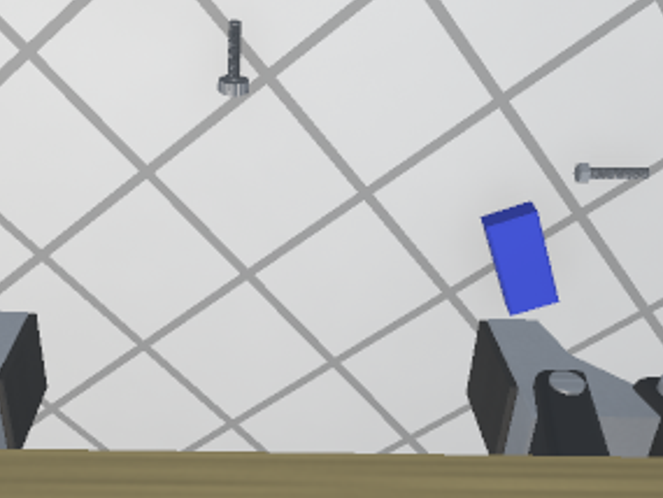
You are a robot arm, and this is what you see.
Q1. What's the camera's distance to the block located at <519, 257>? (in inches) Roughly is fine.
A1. 10 inches.

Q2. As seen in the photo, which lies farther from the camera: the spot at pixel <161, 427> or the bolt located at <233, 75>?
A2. The spot at pixel <161, 427>.

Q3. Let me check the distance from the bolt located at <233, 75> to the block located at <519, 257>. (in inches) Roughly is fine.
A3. 5 inches.

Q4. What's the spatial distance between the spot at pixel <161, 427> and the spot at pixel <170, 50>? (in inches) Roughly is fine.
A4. 6 inches.

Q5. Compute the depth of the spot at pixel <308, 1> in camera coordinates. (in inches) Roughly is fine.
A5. 9 inches.

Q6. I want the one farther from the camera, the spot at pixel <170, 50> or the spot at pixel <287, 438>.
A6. The spot at pixel <287, 438>.

